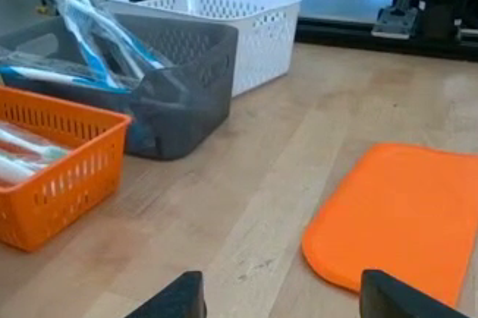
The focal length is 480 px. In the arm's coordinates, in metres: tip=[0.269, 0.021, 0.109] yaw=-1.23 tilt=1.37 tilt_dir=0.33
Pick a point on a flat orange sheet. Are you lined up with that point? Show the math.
Flat orange sheet: at (405, 214)
Where the gripper would land, going straight down: below the picture
Offset right in the picture: about 0.111 m
Offset up in the picture: about 0.192 m
Picture right, in the arm's axes = (cos(yaw), sin(yaw)) = (cos(-1.23), sin(-1.23)) = (0.334, -0.942)
Picture up, in the arm's axes = (-sin(yaw), cos(yaw)) = (0.942, 0.334)
Move = offset right * picture right + offset up * picture up = 0.111 * (0.334, -0.942) + 0.192 * (0.942, 0.334) = (0.218, -0.040) m
Target = tip + move = (0.269, 0.021) + (0.218, -0.040) = (0.487, -0.019) m
Length of the move = sqrt(0.218^2 + (-0.040)^2) = 0.222 m
Lined up (within 0.02 m)? 0.222 >= 0.02, so no
